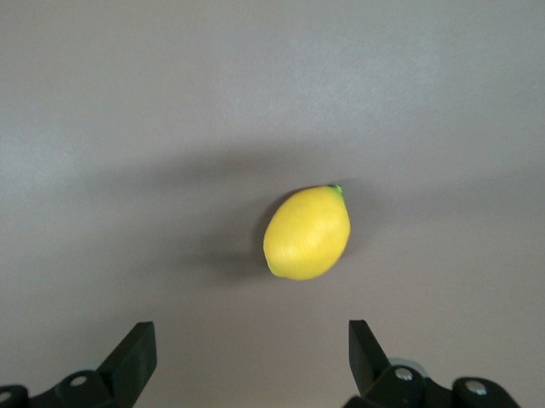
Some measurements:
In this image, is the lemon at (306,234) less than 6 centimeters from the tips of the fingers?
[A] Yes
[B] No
[B]
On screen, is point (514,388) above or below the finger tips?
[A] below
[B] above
[A]
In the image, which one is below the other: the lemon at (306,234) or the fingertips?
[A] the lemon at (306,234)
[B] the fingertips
[B]
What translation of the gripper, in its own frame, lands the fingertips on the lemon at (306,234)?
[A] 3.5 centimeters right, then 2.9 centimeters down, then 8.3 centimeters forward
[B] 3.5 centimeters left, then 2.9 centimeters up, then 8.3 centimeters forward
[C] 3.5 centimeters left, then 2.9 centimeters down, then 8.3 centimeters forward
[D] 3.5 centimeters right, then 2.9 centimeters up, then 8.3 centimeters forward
[D]
